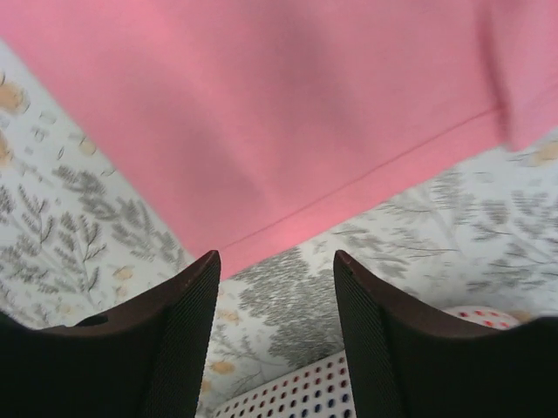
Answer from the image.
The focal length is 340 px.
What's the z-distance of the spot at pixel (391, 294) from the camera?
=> 94 millimetres
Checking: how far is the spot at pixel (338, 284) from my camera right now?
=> 141 millimetres
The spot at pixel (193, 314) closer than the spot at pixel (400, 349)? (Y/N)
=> N
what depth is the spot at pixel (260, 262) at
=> 250 millimetres
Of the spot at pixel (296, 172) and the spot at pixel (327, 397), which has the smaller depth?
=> The spot at pixel (296, 172)
